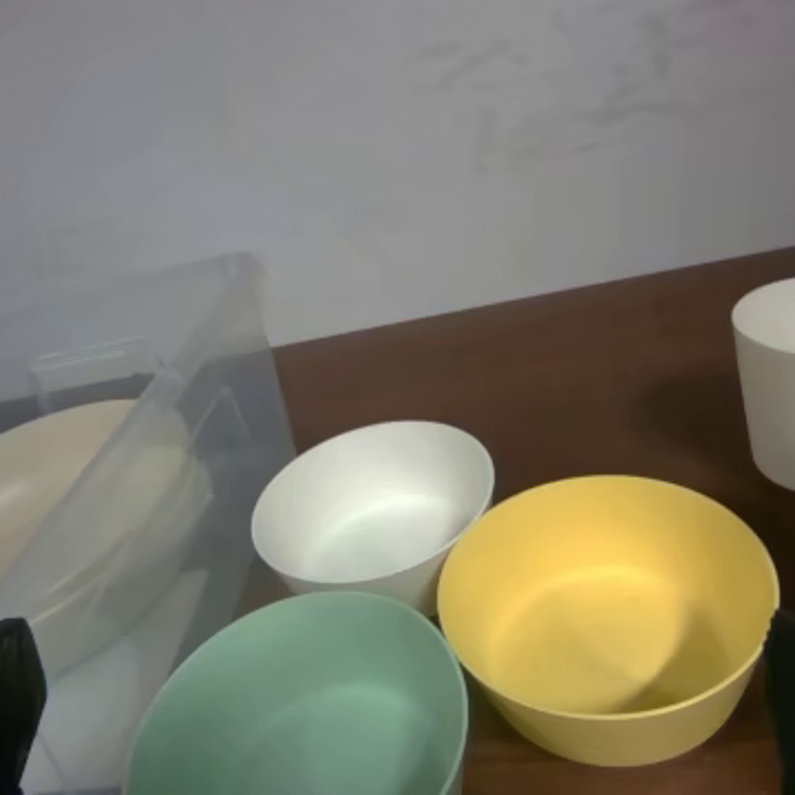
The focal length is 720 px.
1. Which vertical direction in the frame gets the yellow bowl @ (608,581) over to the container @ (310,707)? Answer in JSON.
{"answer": "down"}
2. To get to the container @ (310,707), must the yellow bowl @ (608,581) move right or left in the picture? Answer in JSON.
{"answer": "left"}
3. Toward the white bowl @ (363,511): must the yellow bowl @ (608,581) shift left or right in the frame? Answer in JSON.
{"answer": "left"}
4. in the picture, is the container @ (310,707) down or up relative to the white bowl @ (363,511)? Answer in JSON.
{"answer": "down"}
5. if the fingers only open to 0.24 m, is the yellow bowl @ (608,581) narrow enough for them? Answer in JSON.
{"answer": true}
